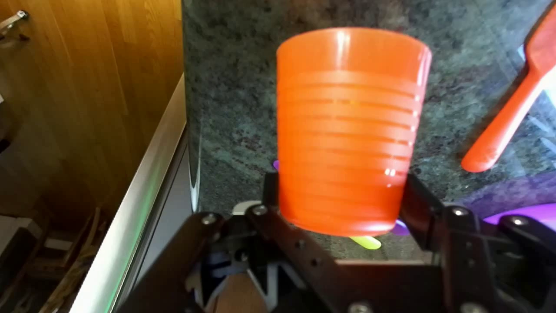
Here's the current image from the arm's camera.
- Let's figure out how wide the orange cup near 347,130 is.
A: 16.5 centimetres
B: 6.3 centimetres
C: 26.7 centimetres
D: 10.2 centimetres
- B
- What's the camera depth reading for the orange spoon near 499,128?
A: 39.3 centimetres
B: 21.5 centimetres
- B
